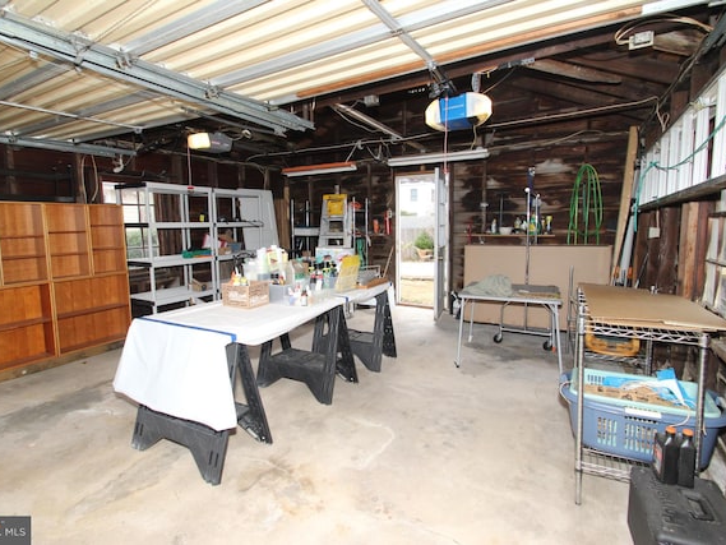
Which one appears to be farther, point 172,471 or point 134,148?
point 134,148

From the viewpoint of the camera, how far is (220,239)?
613cm

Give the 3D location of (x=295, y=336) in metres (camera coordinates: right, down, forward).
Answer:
(-0.89, 0.83, 5.17)

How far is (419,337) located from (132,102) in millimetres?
3939

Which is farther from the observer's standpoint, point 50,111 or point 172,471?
point 50,111

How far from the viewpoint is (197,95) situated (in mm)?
2765

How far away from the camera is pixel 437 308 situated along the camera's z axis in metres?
5.91

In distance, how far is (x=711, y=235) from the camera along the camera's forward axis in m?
2.79

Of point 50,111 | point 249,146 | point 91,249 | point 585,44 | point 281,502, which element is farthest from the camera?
point 249,146

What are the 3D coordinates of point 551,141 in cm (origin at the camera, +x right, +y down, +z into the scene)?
(257, -179, 552)

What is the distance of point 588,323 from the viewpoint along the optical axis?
222 centimetres

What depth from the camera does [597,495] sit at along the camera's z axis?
219cm

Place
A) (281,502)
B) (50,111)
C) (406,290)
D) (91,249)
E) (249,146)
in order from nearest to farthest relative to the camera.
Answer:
(281,502)
(50,111)
(91,249)
(249,146)
(406,290)

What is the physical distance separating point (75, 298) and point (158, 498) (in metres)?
3.32

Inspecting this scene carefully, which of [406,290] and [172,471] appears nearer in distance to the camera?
[172,471]

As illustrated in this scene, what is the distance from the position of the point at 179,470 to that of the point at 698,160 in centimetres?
385

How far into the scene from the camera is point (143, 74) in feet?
7.87

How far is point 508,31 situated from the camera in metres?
2.22

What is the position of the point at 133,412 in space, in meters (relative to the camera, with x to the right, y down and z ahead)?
(-1.81, 1.11, 3.08)

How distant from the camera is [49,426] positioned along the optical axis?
9.38ft

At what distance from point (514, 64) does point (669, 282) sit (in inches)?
91.1

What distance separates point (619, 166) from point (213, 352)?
18.1ft

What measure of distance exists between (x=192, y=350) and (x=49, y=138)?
3.78 meters
